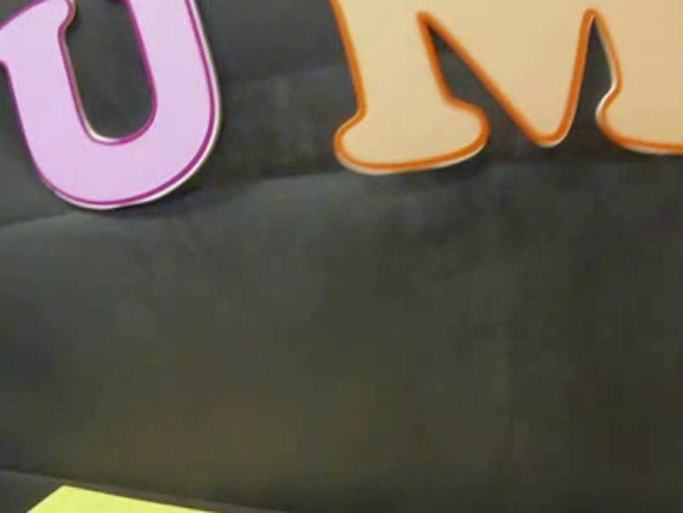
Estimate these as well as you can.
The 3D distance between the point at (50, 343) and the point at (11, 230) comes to 6.5 inches.
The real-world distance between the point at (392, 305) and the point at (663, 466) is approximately 11.7 inches.
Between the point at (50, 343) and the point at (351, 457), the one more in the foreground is the point at (351, 457).
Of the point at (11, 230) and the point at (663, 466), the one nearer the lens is the point at (663, 466).
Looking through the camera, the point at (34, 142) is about 22.5 inches away.
